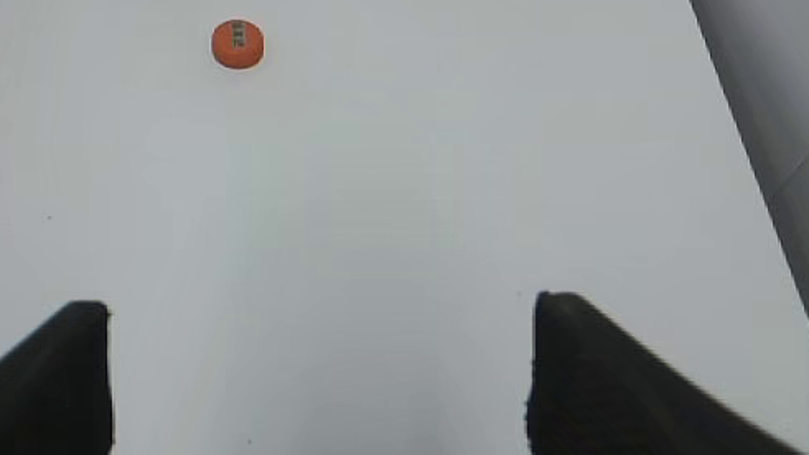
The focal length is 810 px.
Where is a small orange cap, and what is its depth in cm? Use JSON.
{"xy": [238, 42], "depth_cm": 44.4}
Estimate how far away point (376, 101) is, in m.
0.448
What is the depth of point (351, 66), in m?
0.462
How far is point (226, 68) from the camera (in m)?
0.451
